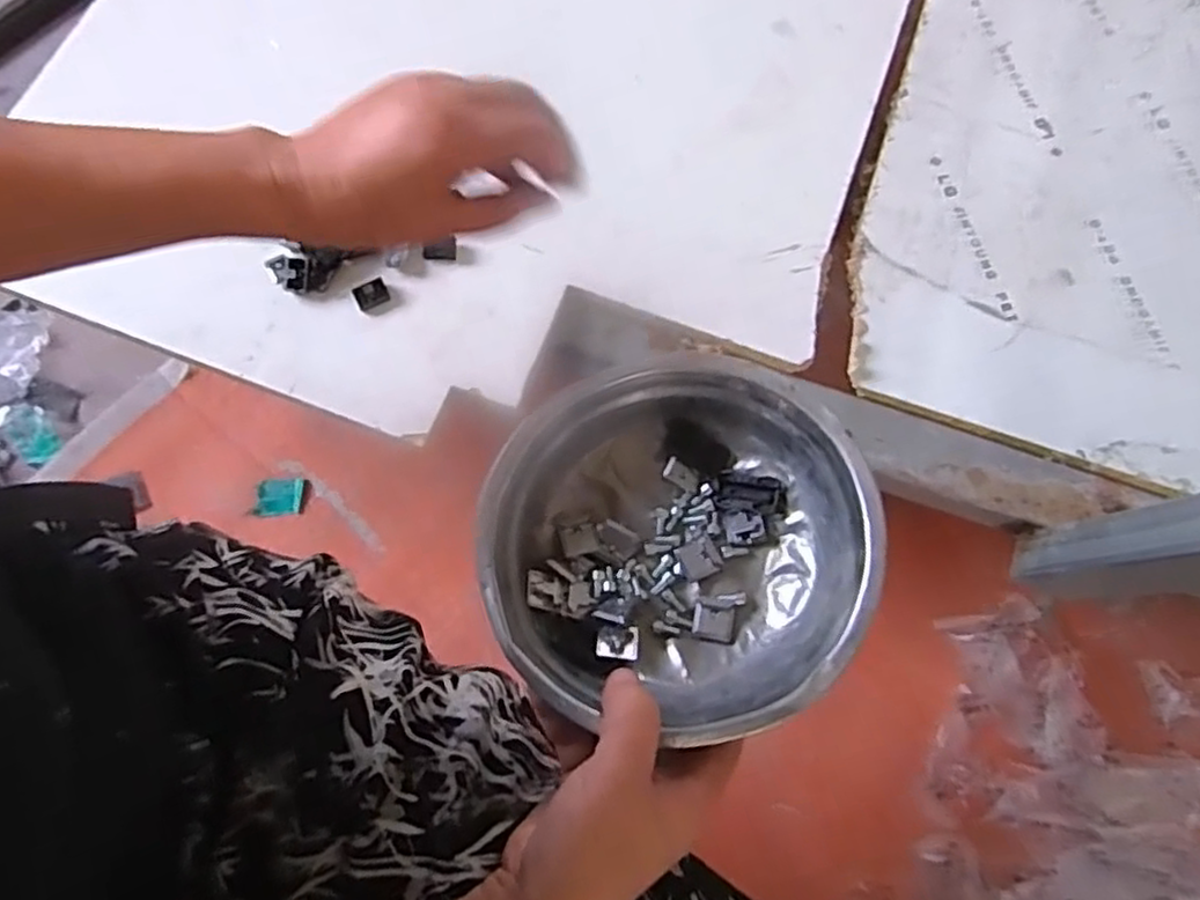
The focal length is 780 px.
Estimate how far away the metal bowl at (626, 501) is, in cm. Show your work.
Edge pixels: (475, 549), (887, 549)
Real span ≈ 20.0 cm
Apparent span = 887 - 475 = 412 px
Depth = focal length × real span / apparent span = 780 × 20.0 / 412 = 37.9 cm
